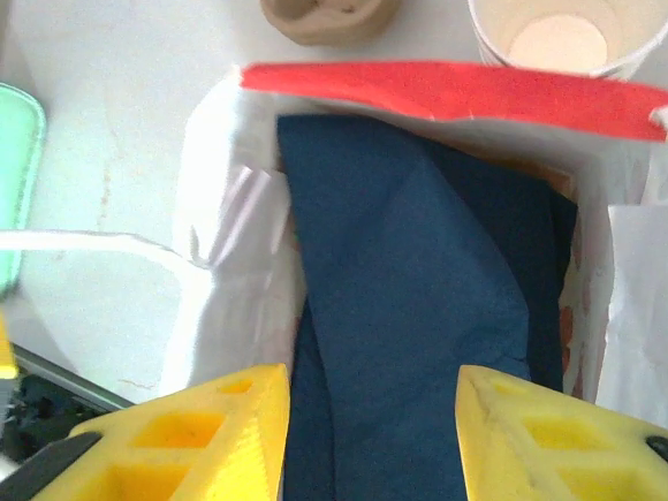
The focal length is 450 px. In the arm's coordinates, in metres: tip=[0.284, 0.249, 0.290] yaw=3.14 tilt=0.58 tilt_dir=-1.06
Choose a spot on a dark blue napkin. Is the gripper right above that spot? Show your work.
Dark blue napkin: pixel (418, 298)
Spot straight below the gripper: (444, 314)
Offset right in the picture ≈ -0.010 m
Offset up in the picture ≈ 0.006 m
Picture right, in the arm's axes = (cos(yaw), sin(yaw)) = (cos(3.14), sin(3.14)) = (-1.000, 0.002)
Picture up, in the arm's axes = (-sin(yaw), cos(yaw)) = (-0.002, -1.000)
Move = offset right × picture right + offset up × picture up = -0.010 × (-1.000, 0.002) + 0.006 × (-0.002, -1.000) = (0.010, -0.006) m
Goal = tip + move = (0.284, 0.249) + (0.010, -0.006) = (0.294, 0.243) m
Distance to move = √(0.010² + (-0.006)²) = 0.012 m
Lined up (within 0.02 m)? 0.012 < 0.02, so yes
